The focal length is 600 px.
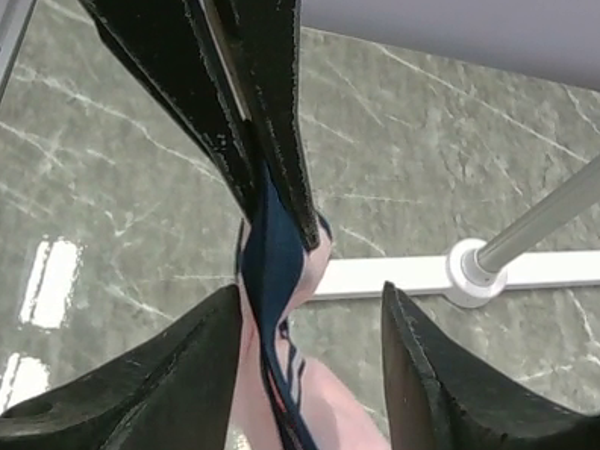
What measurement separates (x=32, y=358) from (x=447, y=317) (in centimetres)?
33.4

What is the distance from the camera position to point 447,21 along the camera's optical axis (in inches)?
25.47

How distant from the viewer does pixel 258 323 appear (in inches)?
5.51

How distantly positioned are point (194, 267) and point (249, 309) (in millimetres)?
347

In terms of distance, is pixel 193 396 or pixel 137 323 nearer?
pixel 193 396

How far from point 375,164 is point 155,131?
0.206 metres

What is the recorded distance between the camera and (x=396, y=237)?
54.2 cm

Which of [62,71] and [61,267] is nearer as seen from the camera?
[61,267]

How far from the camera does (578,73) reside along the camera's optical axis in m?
0.700

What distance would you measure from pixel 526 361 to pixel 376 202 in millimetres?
195

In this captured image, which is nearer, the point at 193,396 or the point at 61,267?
the point at 193,396

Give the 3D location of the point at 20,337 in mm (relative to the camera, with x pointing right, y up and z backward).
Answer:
(-204, -82, -443)

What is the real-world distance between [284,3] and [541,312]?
0.500 m

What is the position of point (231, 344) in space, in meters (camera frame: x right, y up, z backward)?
(-0.015, -0.027, -0.135)

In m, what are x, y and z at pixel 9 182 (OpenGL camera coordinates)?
(-0.235, 0.034, -0.492)

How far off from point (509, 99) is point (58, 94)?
459 mm

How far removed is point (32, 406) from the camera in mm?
79

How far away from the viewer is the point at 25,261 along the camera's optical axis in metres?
0.467

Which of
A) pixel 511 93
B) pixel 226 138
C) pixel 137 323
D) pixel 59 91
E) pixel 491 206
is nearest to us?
pixel 226 138

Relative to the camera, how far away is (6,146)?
0.505m

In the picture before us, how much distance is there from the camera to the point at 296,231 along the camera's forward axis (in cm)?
14.3

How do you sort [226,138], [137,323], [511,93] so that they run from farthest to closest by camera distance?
1. [511,93]
2. [137,323]
3. [226,138]

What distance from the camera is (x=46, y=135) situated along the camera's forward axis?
0.516m
